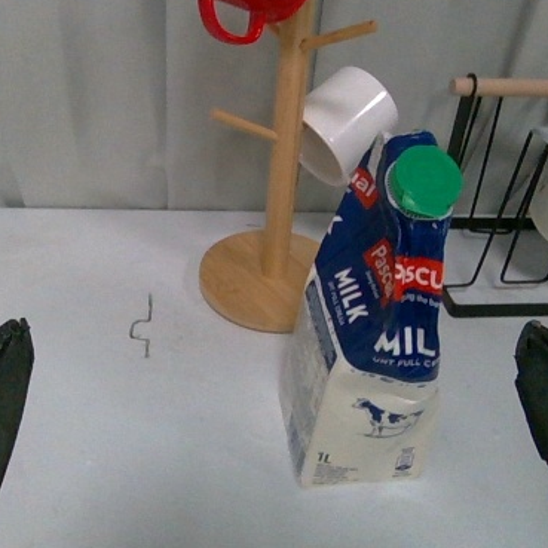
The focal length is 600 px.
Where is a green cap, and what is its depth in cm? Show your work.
Location: (425, 175)
Opposite edges: (395, 162), (454, 201)
Apparent size = √((454 - 395)² + (201 - 162)²) = 71 px
Real size ≈ 3.0 cm
Depth = focal length · real size / apparent size = 600 · 3.0 / 71 = 25.4 cm
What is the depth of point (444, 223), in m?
0.26
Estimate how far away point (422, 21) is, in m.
0.47
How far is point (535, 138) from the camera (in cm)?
52.7
